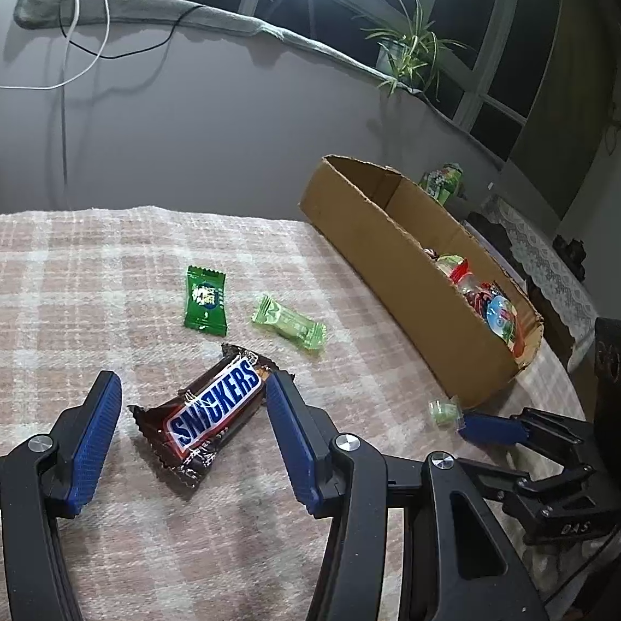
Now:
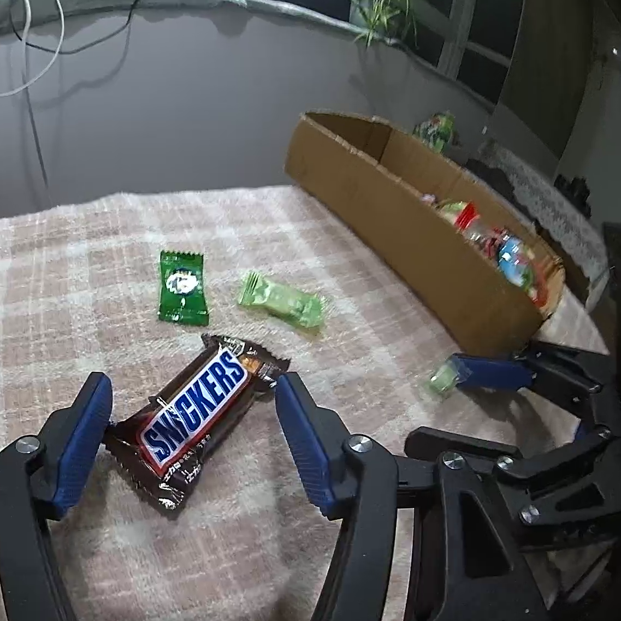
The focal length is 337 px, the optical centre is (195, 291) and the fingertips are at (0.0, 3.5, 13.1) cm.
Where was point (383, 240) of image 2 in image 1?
[381, 283]
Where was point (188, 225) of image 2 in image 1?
[211, 246]
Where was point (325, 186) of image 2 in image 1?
[336, 228]
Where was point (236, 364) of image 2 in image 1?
[252, 371]
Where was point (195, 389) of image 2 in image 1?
[219, 387]
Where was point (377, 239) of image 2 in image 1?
[376, 281]
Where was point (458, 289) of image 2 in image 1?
[445, 334]
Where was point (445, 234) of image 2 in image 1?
[439, 285]
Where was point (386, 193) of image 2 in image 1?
[391, 242]
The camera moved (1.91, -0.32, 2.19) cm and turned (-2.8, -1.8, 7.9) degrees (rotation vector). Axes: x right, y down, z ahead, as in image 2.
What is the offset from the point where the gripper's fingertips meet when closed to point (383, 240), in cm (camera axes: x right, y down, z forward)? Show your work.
Match in image 1: (381, 283)
Lens distortion: too large to triangulate
Depth by eye ≈ 21.3 cm
Right of the camera ≈ 13.5 cm
Down from the camera ≈ -3.7 cm
Offset = (right, down, depth) − fingertips = (13.5, -3.7, 21.3) − (0.0, 3.5, 13.1) = (13.5, -7.2, 8.2) cm
Would the fingertips close on that exact spot? no
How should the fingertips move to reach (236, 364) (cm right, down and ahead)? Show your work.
Match in image 1: (252, 371)
Lens distortion: small
With the camera's turn undone = (252, 371) rotated by (2.8, 1.8, -7.9) degrees = (272, 345)
Shift in x = 272 − 236 = 36 px
Pixels from centre = 272 − 195 = 77 px
Depth = (focal length × move right − pixels from centre × move ahead) / shift = (337 × 1.91 − 77 × 2.19) / 36 = (643.67 − 168.63) / 36 = 475.04 / 36 = 13.2 cm
Right of the camera = (x − centre x) × depth / focal length = (236 − 195) × 13.2 / 337 = 1.6 cm
Down from the camera = (y − centre y) × depth / focal length = (364 − 291) × 13.2 / 337 = 2.9 cm
Offset = (right, down, depth) − fingertips = (1.6, 2.9, 13.2) − (0.0, 3.5, 13.1) = (1.6, -0.6, 0.1) cm
Would the fingertips close on that exact spot? yes
